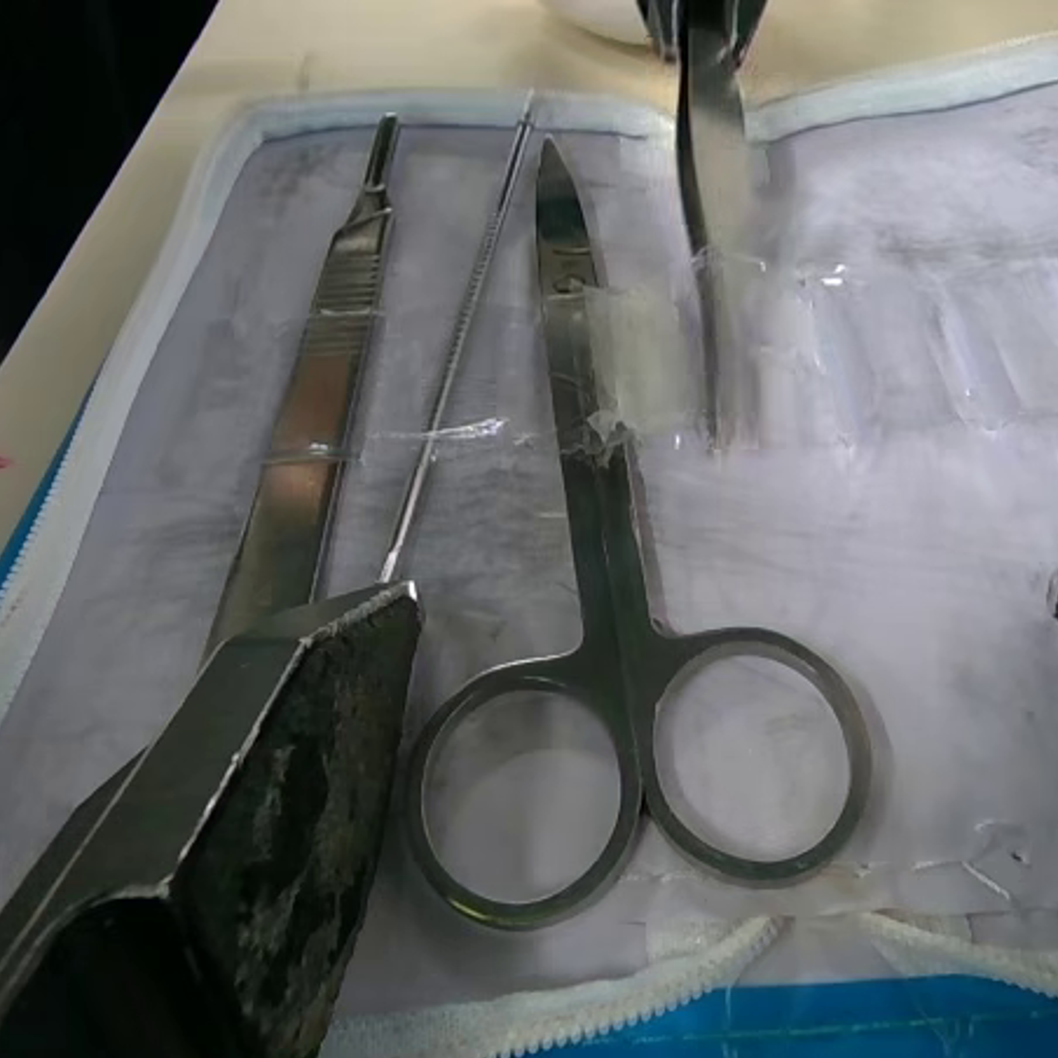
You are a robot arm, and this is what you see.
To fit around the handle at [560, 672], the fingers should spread 2.4 centimetres.
